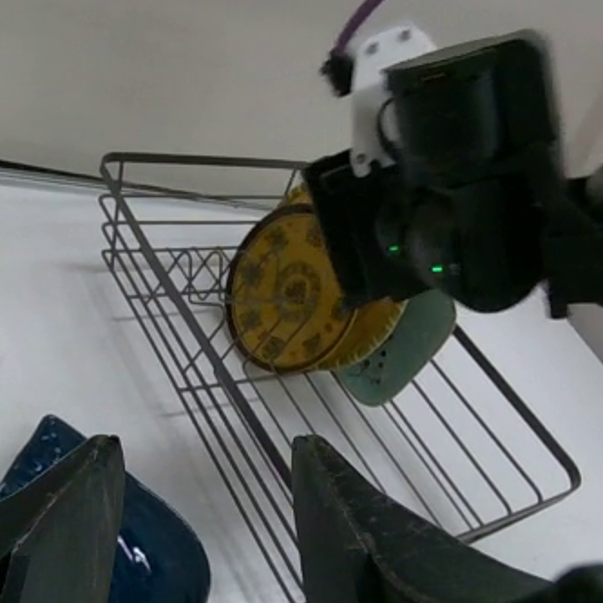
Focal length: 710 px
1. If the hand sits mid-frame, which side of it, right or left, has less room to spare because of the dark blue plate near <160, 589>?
Left
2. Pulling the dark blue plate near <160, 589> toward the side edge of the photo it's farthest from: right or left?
Right
